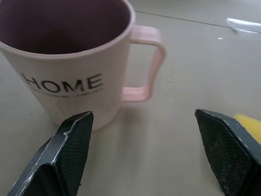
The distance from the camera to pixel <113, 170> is 12.7cm.
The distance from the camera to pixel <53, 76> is 8.1cm.
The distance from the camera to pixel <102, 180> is 12.2cm.
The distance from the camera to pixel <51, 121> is 14.6cm.
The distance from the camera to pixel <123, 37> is 8.7cm.
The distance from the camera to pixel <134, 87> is 17.1cm.
